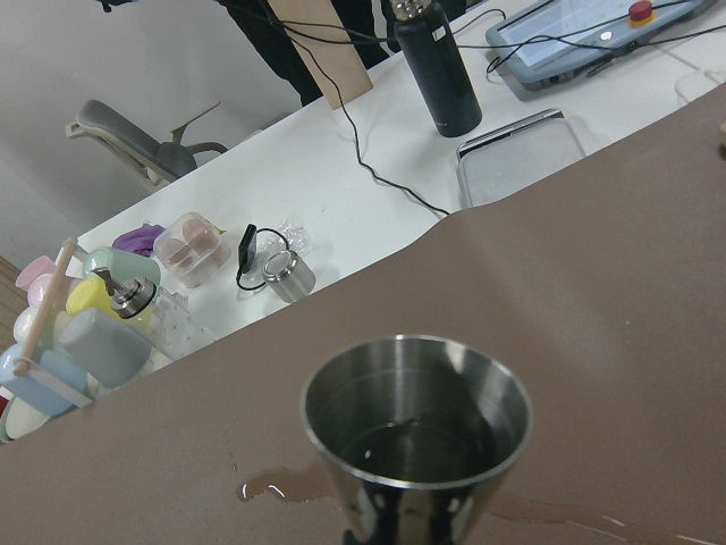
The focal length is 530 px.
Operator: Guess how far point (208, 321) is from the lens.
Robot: 778 mm.
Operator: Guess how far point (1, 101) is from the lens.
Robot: 2077 mm.
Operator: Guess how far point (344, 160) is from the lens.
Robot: 903 mm.
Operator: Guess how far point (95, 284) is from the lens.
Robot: 659 mm.
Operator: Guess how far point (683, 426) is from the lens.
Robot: 312 mm.
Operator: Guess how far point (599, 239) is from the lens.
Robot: 426 mm.
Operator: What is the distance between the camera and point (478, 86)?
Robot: 857 mm.
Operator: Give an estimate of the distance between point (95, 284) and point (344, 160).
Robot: 440 mm.
